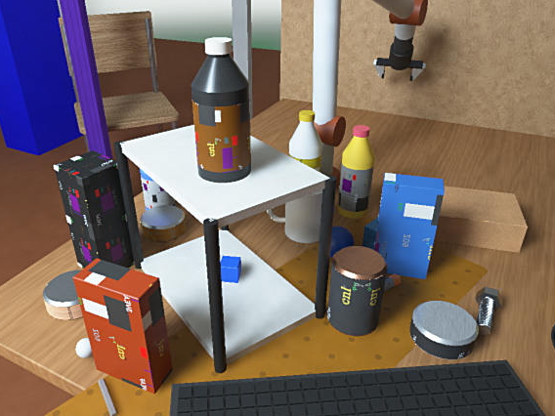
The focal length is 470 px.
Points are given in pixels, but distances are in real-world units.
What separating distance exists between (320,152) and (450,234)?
11.09 inches

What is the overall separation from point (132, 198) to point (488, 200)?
0.648 metres

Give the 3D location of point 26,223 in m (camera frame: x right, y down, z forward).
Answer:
(-1.180, 0.072, 2.151)

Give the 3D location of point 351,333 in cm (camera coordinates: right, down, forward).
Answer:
(10.3, 17.7, 67.6)

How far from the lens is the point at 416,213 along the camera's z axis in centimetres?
73.9

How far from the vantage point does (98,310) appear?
1.797 feet

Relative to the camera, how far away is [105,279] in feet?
1.750

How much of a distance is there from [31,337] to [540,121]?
1.325 m

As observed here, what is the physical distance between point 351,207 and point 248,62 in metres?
1.713

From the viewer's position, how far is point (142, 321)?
0.524 m

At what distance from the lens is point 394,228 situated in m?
0.761

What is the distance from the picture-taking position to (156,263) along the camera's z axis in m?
0.798

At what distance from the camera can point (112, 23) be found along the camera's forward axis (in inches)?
85.00

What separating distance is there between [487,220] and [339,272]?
36.1 centimetres

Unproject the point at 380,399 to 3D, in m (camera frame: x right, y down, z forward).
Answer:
(0.122, 0.228, 0.573)

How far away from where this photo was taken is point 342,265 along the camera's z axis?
0.644 m

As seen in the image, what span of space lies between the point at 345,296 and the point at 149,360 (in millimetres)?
267

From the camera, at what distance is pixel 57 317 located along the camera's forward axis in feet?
2.260
